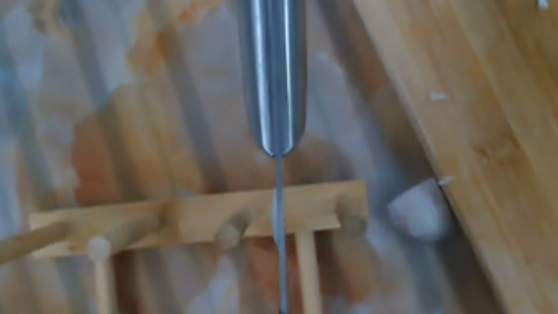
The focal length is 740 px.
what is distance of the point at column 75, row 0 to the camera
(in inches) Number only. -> 14.6
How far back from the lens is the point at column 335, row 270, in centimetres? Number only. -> 36.2
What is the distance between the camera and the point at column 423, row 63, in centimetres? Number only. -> 34.6
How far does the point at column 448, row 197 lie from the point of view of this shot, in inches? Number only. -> 13.7
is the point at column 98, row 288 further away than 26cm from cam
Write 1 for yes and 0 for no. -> 1
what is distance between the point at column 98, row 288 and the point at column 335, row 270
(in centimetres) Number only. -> 11.3
